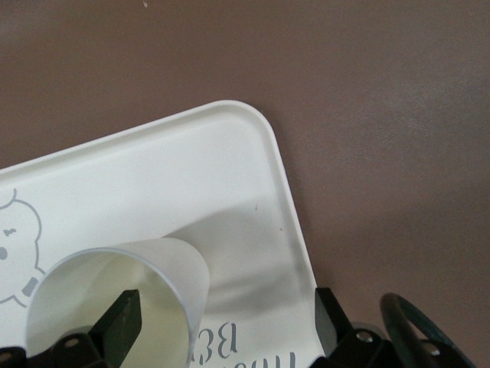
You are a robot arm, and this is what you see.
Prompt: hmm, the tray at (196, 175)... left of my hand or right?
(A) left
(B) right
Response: A

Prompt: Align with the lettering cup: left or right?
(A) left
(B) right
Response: A

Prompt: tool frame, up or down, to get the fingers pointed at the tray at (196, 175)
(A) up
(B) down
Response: A

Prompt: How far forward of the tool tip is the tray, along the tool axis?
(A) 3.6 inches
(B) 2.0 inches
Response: B

